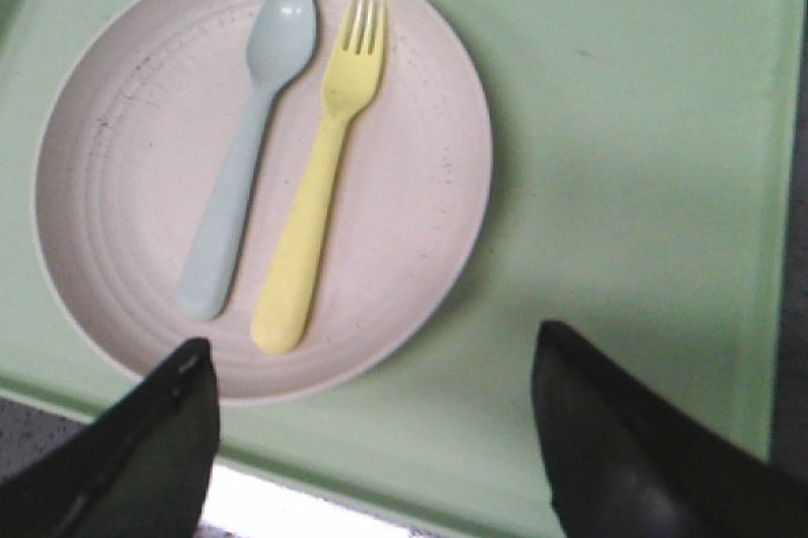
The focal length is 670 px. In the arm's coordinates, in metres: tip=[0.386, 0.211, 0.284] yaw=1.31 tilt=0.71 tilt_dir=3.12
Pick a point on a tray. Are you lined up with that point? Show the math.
Tray: at (634, 45)
Spot straight below the gripper: (467, 405)
Error right in the picture: about 0.083 m
Error up in the picture: about 0.148 m
Picture right, in the arm's axes = (cos(yaw), sin(yaw)) = (cos(1.31), sin(1.31)) = (0.258, 0.966)
Picture up, in the arm's axes = (-sin(yaw), cos(yaw)) = (-0.966, 0.258)
Move = error right * picture right + error up * picture up = 0.083 * (0.258, 0.966) + 0.148 * (-0.966, 0.258) = (-0.122, 0.118) m
Target = tip + move = (0.386, 0.211) + (-0.122, 0.118) = (0.264, 0.329) m
Distance to move = sqrt((-0.122)^2 + 0.118^2) = 0.170 m
Lined up (within 0.02 m)? 0.170 >= 0.02, so no
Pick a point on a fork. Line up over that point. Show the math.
Fork: at (352, 76)
Spot straight below the gripper: (467, 405)
Error right in the picture: about -0.042 m
Error up in the picture: about 0.145 m
Picture right, in the arm's axes = (cos(yaw), sin(yaw)) = (cos(1.31), sin(1.31)) = (0.258, 0.966)
Picture up, in the arm's axes = (-sin(yaw), cos(yaw)) = (-0.966, 0.258)
Move = error right * picture right + error up * picture up = -0.042 * (0.258, 0.966) + 0.145 * (-0.966, 0.258) = (-0.151, -0.003) m
Target = tip + move = (0.386, 0.211) + (-0.151, -0.003) = (0.235, 0.208) m
Distance to move = sqrt((-0.151)^2 + (-0.003)^2) = 0.151 m
Lined up to begin with (within 0.02 m)? 0.151 >= 0.02, so no
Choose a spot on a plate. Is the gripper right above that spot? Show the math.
Plate: at (143, 117)
Spot straight below the gripper: (467, 405)
Error right in the picture: about -0.146 m
Error up in the picture: about 0.137 m
Picture right, in the arm's axes = (cos(yaw), sin(yaw)) = (cos(1.31), sin(1.31)) = (0.258, 0.966)
Picture up, in the arm's axes = (-sin(yaw), cos(yaw)) = (-0.966, 0.258)
Move = error right * picture right + error up * picture up = -0.146 * (0.258, 0.966) + 0.137 * (-0.966, 0.258) = (-0.170, -0.106) m
Target = tip + move = (0.386, 0.211) + (-0.170, -0.106) = (0.216, 0.105) m
Distance to move = sqrt((-0.170)^2 + (-0.106)^2) = 0.200 m
Lined up (within 0.02 m)? 0.200 >= 0.02, so no
